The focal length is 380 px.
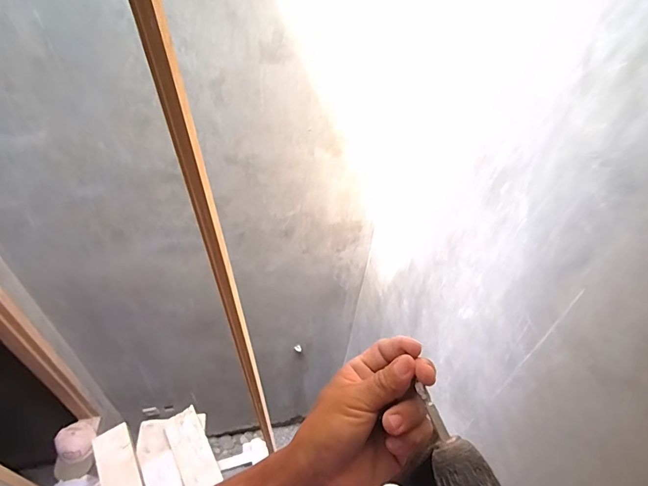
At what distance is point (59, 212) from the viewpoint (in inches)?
50.55

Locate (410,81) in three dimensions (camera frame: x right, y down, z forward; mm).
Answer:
(259, -485, 1123)

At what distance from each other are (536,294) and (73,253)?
1.584 m

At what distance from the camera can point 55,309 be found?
166.5 cm

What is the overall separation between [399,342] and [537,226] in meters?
0.482

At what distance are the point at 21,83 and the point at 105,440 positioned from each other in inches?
46.91

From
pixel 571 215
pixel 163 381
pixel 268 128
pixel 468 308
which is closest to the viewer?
pixel 571 215

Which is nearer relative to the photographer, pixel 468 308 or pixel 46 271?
pixel 468 308

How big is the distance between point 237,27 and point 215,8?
0.219ft

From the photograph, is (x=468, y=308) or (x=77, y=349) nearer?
(x=468, y=308)

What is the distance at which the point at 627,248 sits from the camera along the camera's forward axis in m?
0.486

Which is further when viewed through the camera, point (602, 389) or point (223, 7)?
point (223, 7)

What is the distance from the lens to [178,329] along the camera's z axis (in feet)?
6.065

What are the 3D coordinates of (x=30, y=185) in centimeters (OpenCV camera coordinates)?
(-92.9, -18.1, 118.8)

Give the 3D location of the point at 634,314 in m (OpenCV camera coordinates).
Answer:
(0.397, 0.091, 0.480)

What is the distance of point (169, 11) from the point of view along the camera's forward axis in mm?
912

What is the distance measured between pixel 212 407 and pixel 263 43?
2102 millimetres

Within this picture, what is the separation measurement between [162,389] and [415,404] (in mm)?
2267

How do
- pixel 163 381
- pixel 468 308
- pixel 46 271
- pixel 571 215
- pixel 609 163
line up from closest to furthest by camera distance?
pixel 609 163 → pixel 571 215 → pixel 468 308 → pixel 46 271 → pixel 163 381

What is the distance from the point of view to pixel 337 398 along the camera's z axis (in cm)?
27.5

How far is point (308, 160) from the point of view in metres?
1.284

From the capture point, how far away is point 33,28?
0.887 m

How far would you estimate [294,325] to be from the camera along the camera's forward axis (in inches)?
76.16
